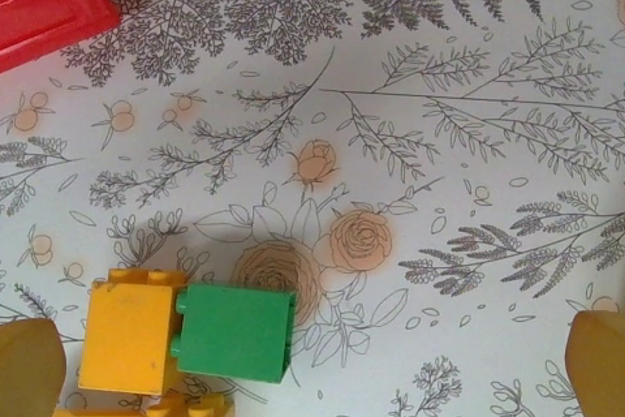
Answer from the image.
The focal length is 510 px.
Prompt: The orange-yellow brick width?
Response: 3.3 cm

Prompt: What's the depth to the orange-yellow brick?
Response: 18.7 cm

